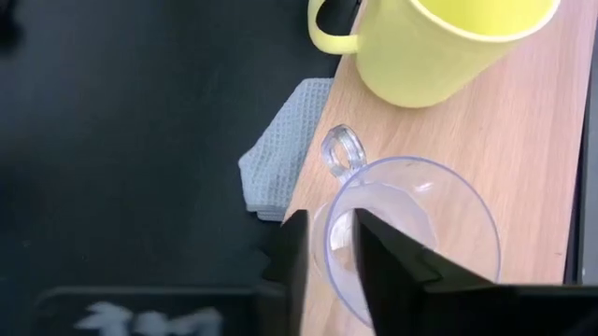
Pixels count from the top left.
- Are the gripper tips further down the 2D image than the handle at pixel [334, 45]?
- yes
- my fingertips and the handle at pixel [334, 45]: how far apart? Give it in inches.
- 5.4 in
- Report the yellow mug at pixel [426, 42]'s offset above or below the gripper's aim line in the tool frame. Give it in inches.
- up by 2.4 in
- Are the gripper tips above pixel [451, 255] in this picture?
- yes
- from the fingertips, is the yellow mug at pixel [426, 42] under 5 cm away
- no
